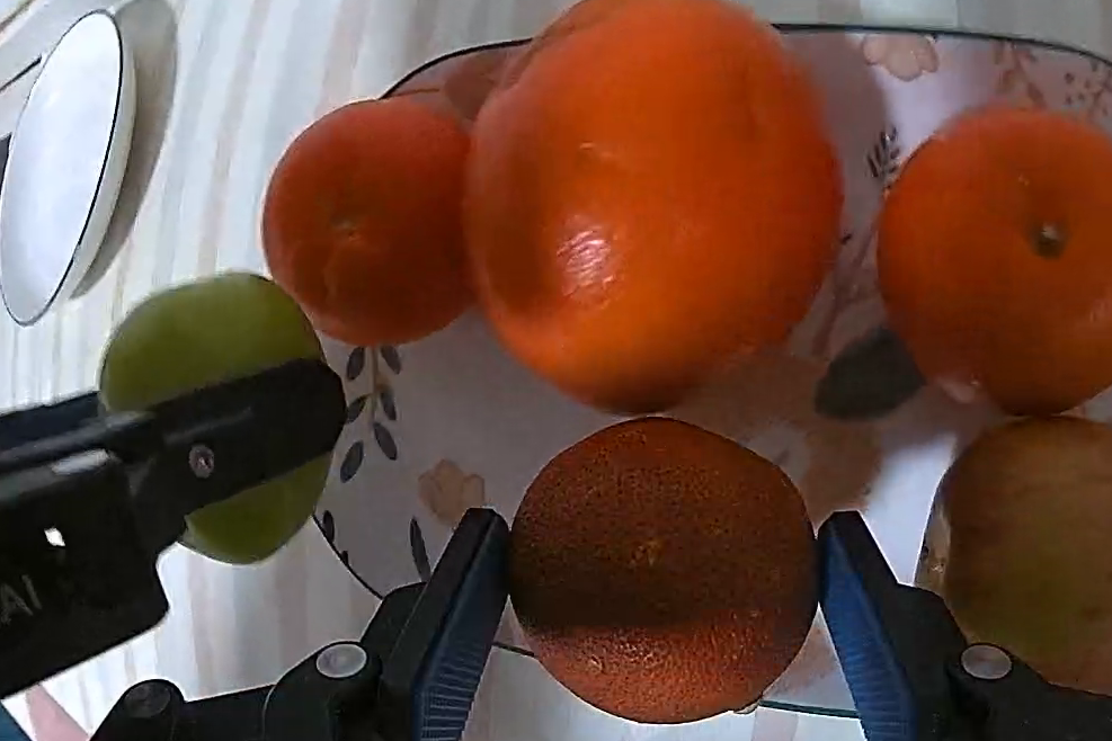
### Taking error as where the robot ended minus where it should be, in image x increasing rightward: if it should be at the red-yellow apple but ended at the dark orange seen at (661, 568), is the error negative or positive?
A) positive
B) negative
B)

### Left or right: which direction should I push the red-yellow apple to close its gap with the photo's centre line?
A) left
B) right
A)

